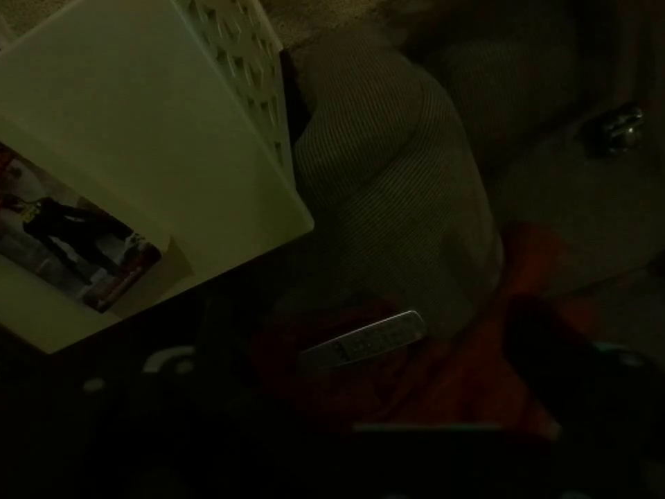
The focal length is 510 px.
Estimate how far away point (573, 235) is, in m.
0.909
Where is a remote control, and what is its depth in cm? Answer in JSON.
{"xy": [364, 343], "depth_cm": 62.0}
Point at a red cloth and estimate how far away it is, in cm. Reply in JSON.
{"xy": [475, 378], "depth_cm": 66.3}
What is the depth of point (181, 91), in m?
0.401
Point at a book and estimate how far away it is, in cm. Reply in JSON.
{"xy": [52, 221], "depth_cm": 43.4}
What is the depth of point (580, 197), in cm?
86.6
